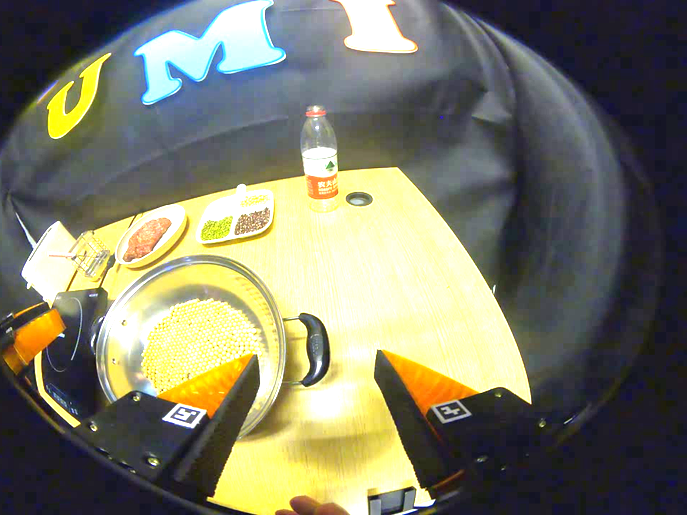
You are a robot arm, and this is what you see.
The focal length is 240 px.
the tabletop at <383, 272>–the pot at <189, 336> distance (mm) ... 293
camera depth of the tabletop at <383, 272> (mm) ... 322
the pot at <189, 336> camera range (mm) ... 246
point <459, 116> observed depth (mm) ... 408
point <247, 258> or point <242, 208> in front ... point <247, 258>
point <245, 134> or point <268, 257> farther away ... point <245, 134>
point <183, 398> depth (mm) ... 67
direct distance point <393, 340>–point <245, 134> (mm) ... 529
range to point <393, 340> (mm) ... 247
